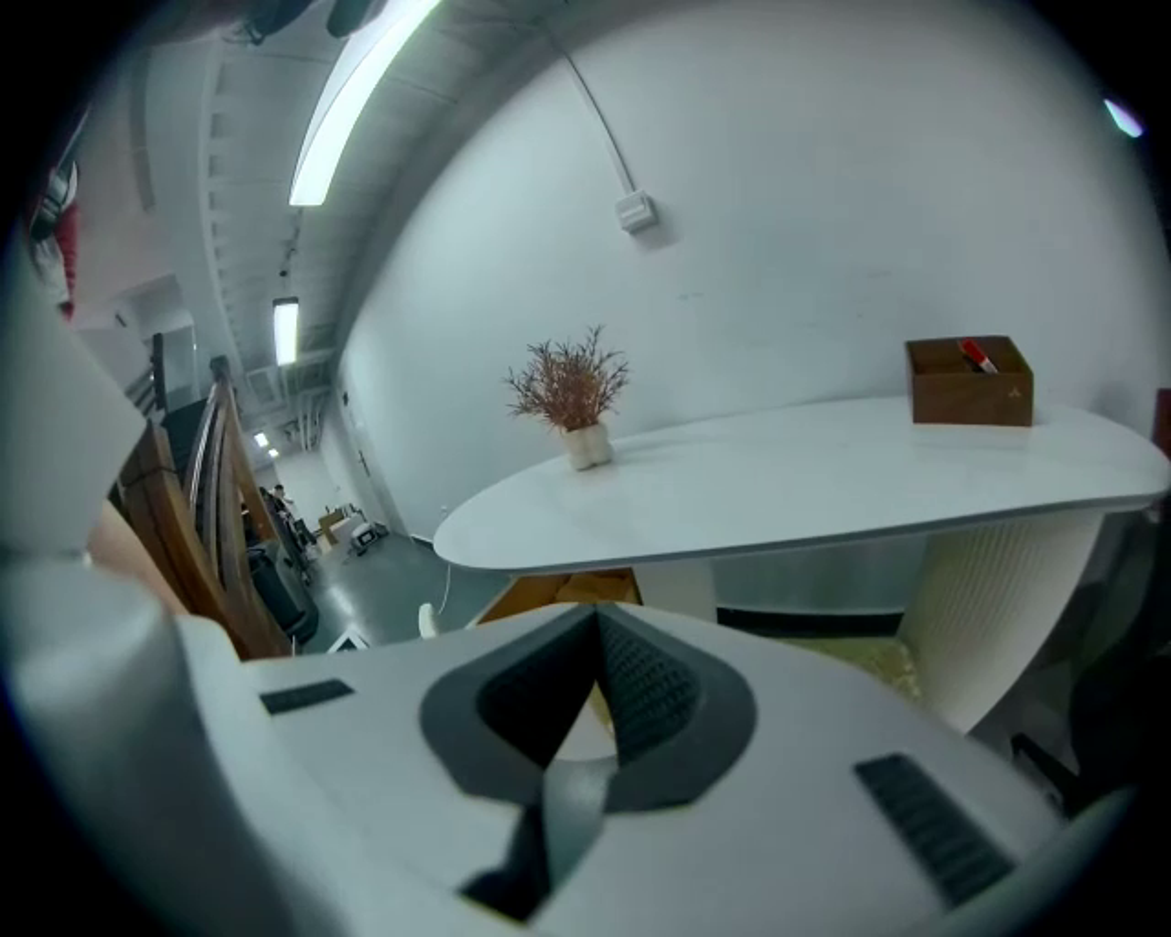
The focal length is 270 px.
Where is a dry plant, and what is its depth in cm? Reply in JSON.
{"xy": [571, 388], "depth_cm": 50.3}
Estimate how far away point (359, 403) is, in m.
2.36
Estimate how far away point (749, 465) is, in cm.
33.8
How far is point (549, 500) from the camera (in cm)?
44.0
